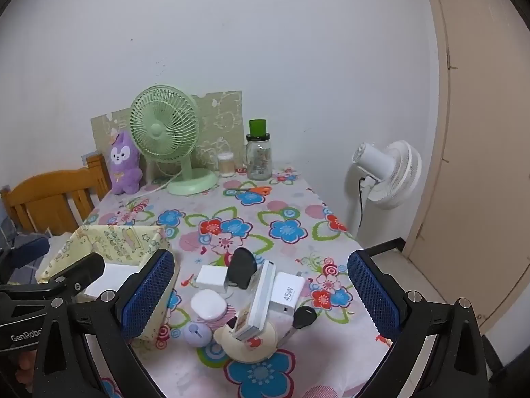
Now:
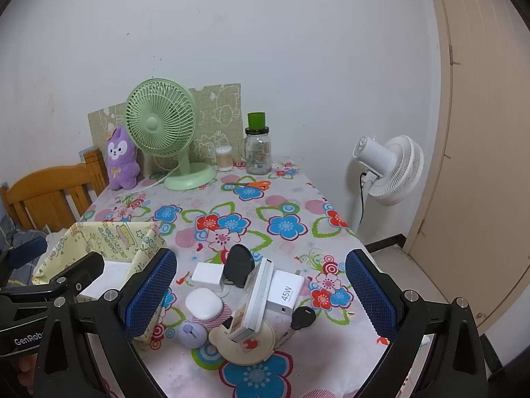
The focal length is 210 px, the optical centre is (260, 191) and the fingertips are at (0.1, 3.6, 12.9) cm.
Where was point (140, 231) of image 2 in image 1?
[146, 235]
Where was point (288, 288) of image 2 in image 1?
[289, 289]
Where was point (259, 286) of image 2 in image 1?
[262, 287]
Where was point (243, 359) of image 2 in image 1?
[248, 357]
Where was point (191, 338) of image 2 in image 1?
[197, 338]
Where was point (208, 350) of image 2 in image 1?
[213, 348]
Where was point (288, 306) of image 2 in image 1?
[290, 306]
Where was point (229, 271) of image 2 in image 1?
[233, 273]
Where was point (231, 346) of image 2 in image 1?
[235, 344]
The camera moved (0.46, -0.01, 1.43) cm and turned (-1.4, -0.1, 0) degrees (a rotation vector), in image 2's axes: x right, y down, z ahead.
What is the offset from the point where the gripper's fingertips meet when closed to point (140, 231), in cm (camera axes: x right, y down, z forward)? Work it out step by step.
Match in image 1: (146, 235)
Lens distortion: too large to triangulate
Estimated depth ≈ 28.8 cm
Right of the camera ≈ -18.9 cm
Down from the camera ≈ 6.4 cm
From the fingertips = (right, down, depth) − fingertips = (-18.9, 6.4, 28.8) − (0.1, 3.6, 12.9) = (-19.0, 2.8, 15.9) cm
Between the fingers? no
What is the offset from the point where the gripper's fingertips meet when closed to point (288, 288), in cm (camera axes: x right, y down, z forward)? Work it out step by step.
Match in image 1: (289, 289)
Lens distortion: small
Corrected for the turn = (289, 289) rotated by (1.4, 0.1, 0) degrees = (289, 283)
Disparity in y = 283 − 288 = -5 px, too small to triangulate
Estimated depth ≈ 26.4 cm
Right of the camera ≈ 3.8 cm
Down from the camera ≈ 13.3 cm
From the fingertips = (right, down, depth) − fingertips = (3.8, 13.3, 26.4) − (0.1, 3.6, 12.9) = (3.7, 9.7, 13.5) cm
Between the fingers? no
